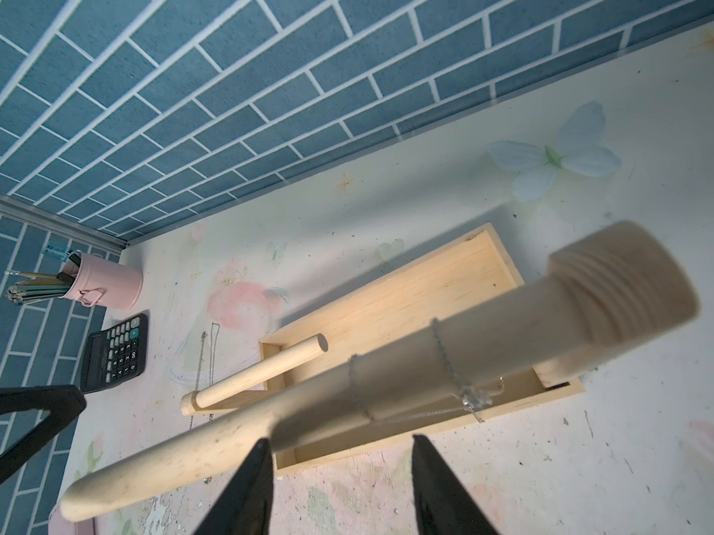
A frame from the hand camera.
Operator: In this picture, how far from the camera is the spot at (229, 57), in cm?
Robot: Close to 34.5 cm.
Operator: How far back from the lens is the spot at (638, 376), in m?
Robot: I'd say 0.255 m.
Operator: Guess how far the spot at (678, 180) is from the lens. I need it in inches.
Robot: Its depth is about 11.3 in.
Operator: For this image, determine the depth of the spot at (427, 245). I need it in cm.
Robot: I'd say 36.9 cm.
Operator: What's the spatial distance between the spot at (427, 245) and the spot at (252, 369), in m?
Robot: My estimate is 0.236 m.
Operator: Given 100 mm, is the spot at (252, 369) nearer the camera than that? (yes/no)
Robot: no
